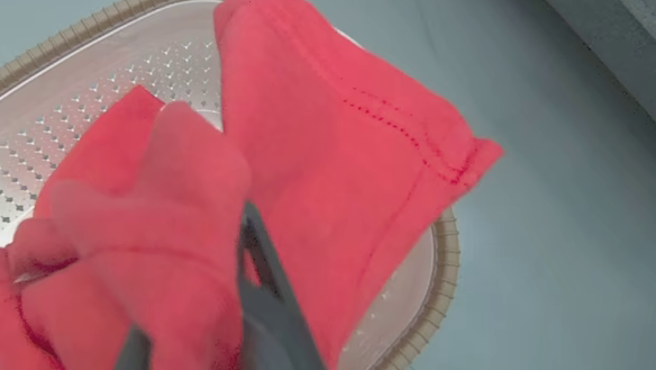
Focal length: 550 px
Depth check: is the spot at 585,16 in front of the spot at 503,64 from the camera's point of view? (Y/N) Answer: Y.
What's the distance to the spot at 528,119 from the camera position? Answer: 49.2 centimeters.
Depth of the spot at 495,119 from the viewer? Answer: 48.7 centimeters.
